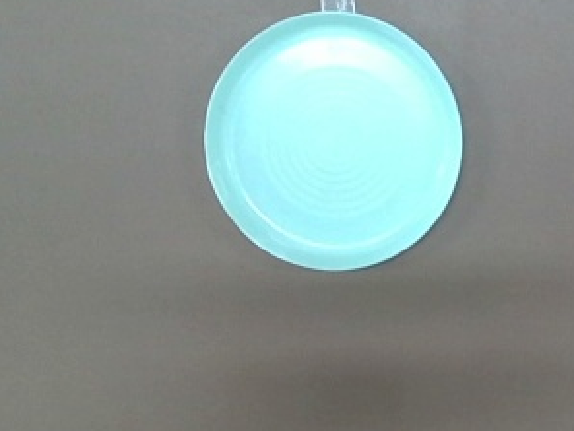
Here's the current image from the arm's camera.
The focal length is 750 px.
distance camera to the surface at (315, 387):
22.5 inches
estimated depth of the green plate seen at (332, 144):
21.4 inches
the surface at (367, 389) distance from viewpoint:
22.3 inches
